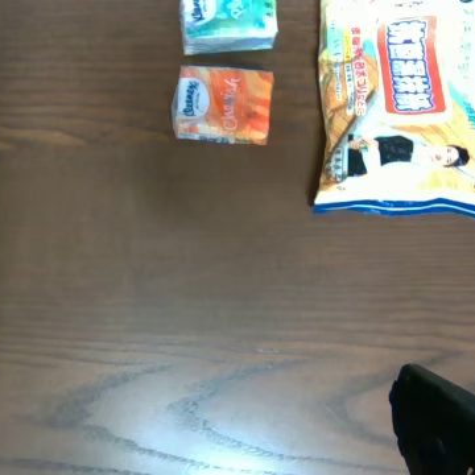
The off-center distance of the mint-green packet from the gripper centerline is 34 mm right.
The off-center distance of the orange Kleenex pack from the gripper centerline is 32 mm right.
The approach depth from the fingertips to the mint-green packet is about 297 mm.
